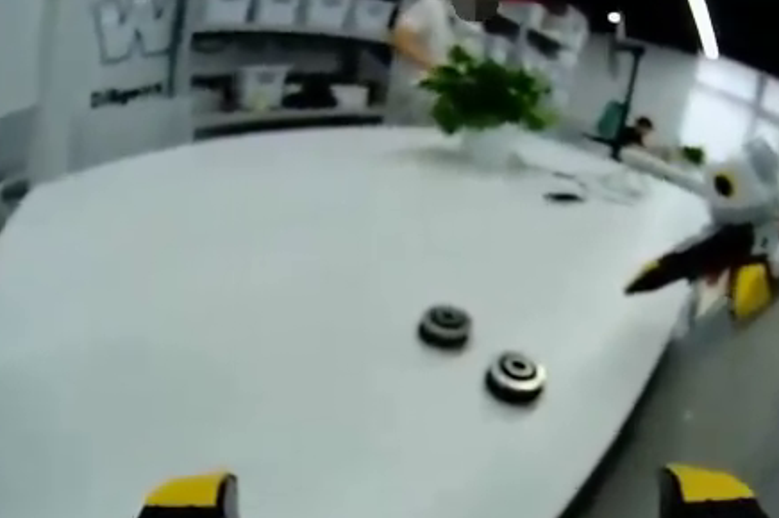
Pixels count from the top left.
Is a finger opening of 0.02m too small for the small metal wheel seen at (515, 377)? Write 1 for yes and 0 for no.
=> 1
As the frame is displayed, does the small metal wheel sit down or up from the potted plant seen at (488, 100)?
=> down
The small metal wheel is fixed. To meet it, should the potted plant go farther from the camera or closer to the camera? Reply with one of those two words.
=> closer
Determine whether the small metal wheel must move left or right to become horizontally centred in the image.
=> left
